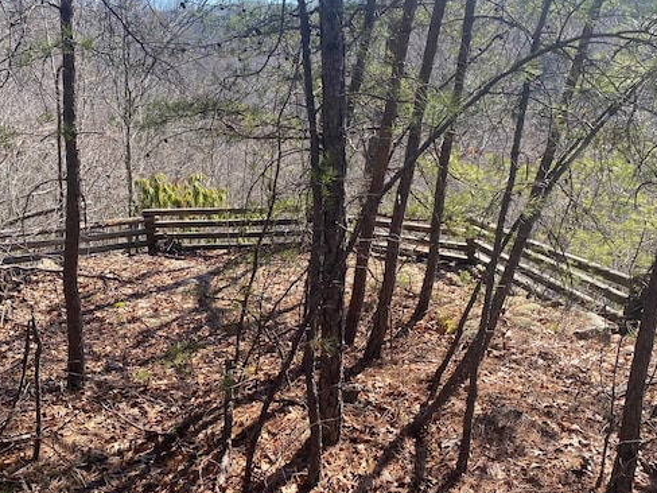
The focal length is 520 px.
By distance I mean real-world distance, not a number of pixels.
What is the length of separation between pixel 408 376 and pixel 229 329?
2688 millimetres

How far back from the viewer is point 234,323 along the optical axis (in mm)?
6881

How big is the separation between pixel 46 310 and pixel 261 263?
16.9 feet

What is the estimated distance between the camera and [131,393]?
553 cm

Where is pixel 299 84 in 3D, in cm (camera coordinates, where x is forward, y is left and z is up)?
(373, 21, 113)

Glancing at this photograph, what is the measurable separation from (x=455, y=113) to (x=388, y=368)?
3.85 meters

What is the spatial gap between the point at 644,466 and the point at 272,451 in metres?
3.22

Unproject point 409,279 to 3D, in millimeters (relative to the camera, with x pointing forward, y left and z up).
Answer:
(9080, -1412, -583)

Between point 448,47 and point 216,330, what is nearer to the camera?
point 448,47

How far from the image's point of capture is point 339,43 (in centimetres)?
334

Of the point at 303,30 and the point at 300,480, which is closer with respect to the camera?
the point at 303,30

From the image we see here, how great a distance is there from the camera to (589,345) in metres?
7.23

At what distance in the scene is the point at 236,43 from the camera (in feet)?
12.1

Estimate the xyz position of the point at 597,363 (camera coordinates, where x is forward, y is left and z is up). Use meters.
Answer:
(6.62, -3.40, -1.48)

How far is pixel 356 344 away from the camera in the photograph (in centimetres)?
685

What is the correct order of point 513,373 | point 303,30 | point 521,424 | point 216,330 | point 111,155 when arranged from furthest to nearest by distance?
point 111,155 > point 216,330 > point 513,373 > point 521,424 > point 303,30

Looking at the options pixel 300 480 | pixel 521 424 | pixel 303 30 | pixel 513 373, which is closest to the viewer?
pixel 303 30

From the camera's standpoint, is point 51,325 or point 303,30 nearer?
point 303,30

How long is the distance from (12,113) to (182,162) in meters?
8.31

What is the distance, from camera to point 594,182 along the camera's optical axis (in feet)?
19.2

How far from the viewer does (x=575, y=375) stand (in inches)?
245

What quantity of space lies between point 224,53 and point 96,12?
1.95m

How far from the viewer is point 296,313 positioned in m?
8.10
